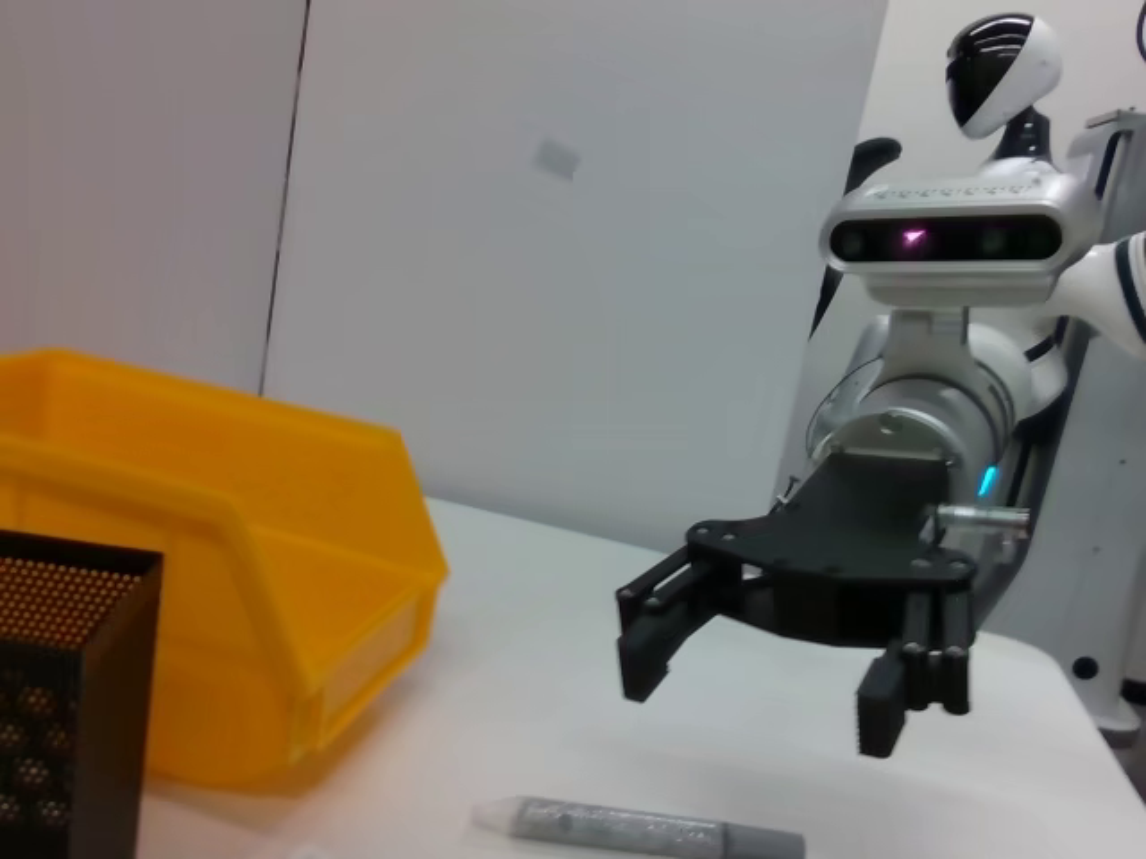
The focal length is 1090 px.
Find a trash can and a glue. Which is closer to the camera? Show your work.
Trash can: pixel (215, 575), depth ≈ 38.0 cm
Glue: pixel (636, 825), depth ≈ 42.2 cm
Compare the depths: 38.0 < 42.2
Closer: trash can
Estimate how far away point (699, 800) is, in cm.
47.0
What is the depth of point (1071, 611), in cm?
186.1
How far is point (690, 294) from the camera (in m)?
0.787
